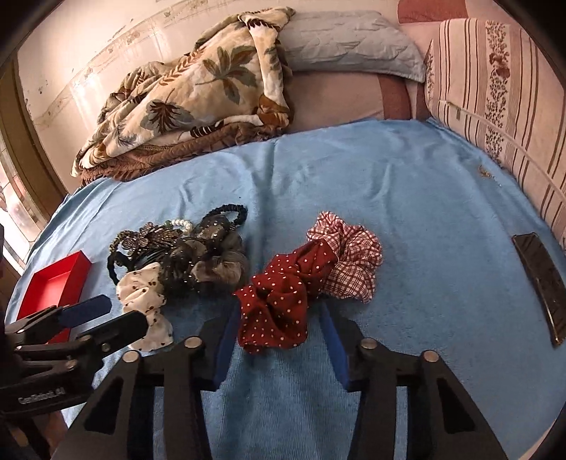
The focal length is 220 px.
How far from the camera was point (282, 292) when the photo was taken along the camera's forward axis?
12.2 centimetres

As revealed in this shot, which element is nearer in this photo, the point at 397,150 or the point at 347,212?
the point at 347,212

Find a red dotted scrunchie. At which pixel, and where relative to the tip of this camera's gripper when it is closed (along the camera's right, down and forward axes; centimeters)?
(283,301), offset (0.1, -0.5, -1.3)

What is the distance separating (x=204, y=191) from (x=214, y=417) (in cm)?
32.5

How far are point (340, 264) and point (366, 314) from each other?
0.157ft

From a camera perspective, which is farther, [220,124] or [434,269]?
[220,124]

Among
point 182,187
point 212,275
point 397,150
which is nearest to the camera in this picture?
point 212,275

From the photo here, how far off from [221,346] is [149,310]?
10.8cm

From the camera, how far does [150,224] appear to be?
23.4cm

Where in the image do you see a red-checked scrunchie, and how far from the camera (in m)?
(350, 258), 0.173 m

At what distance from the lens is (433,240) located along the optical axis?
0.191 meters

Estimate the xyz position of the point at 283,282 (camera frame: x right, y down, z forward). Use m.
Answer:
(0.003, 0.022, 0.125)

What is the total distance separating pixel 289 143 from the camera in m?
0.418

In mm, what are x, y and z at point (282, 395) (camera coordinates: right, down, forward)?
(3, 109, 130)

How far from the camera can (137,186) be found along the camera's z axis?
45.8 cm

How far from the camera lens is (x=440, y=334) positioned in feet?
0.423

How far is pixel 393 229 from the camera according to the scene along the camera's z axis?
0.702ft

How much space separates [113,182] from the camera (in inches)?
19.95
